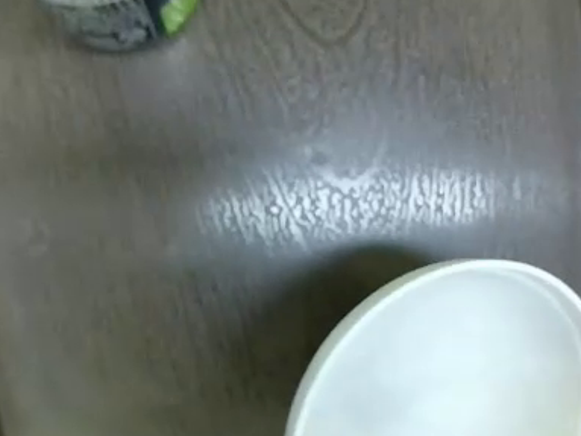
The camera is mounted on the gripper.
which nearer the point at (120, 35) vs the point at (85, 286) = the point at (120, 35)
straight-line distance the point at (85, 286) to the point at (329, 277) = 8 centimetres
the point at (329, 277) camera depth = 19 centimetres
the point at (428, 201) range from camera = 20 centimetres
